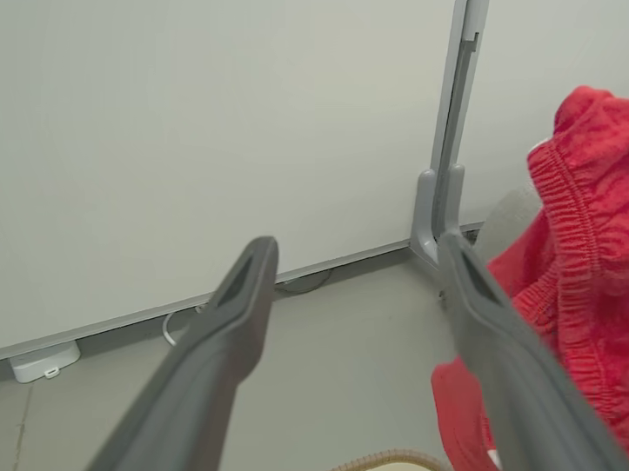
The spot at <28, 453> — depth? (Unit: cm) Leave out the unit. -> 63
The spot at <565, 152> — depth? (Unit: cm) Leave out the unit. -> 16
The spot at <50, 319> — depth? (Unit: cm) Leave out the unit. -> 69
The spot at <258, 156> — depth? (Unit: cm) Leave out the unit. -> 69
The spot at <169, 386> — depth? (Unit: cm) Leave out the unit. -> 7
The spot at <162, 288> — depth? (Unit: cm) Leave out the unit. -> 74
